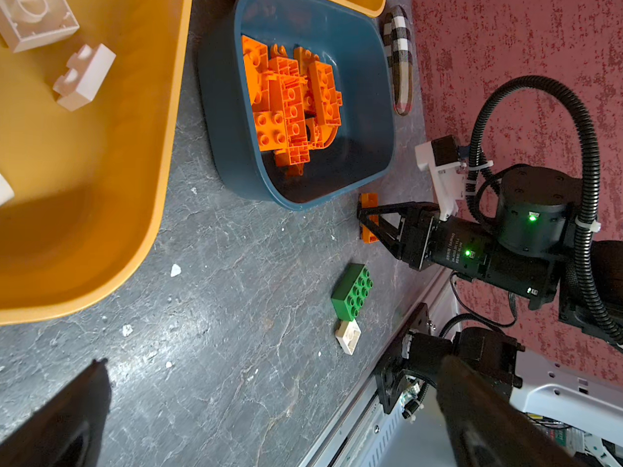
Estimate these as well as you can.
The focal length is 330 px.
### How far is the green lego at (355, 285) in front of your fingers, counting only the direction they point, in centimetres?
About 25.1 cm, forward only.

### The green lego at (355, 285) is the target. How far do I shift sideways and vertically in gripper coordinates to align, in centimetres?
Shift 10.0 cm to the right and 19.7 cm down.

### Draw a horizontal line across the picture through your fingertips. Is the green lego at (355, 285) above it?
Yes.

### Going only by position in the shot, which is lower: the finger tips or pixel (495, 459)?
Pixel (495, 459) is lower in the shot.

